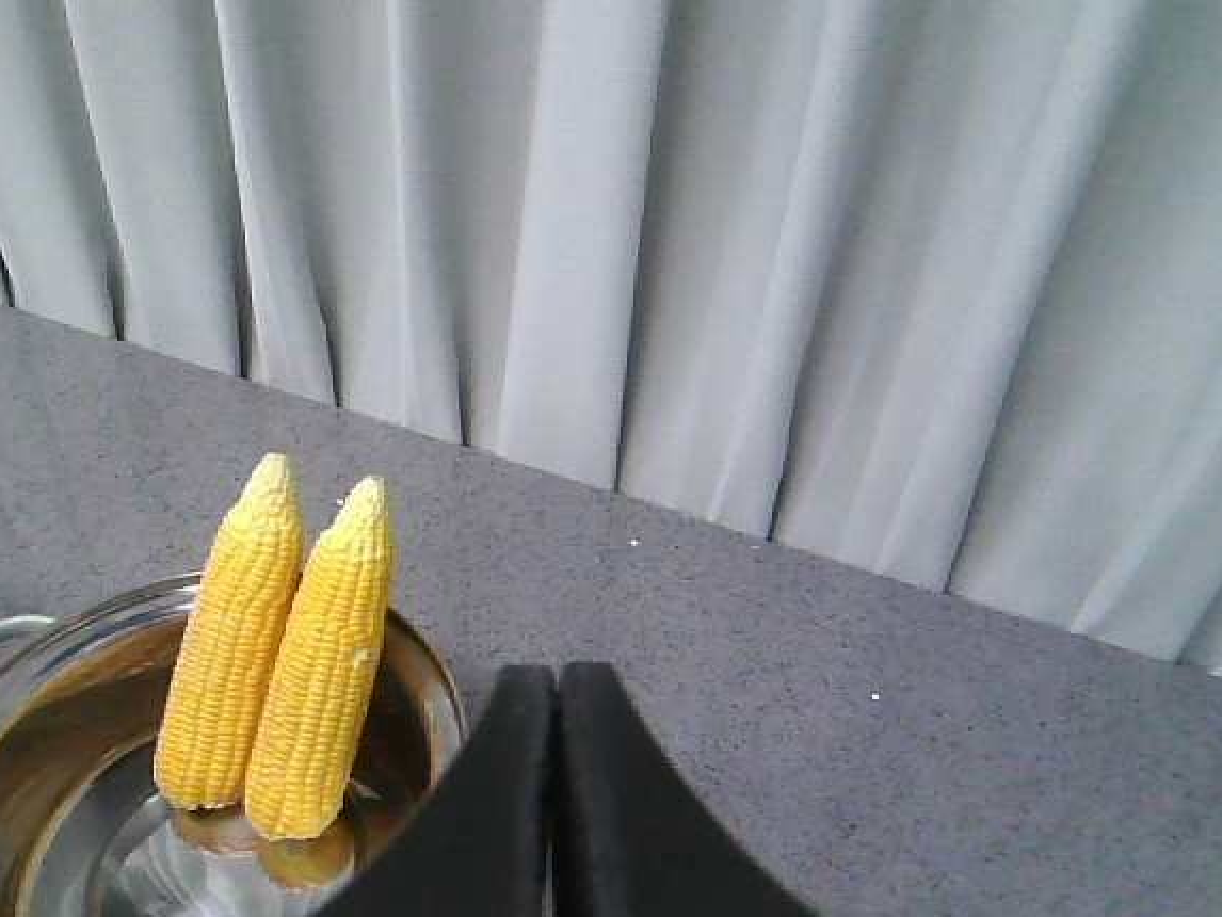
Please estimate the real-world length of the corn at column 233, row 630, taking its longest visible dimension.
176 millimeters
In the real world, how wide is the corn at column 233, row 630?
43 millimeters
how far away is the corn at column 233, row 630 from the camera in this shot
497 millimeters
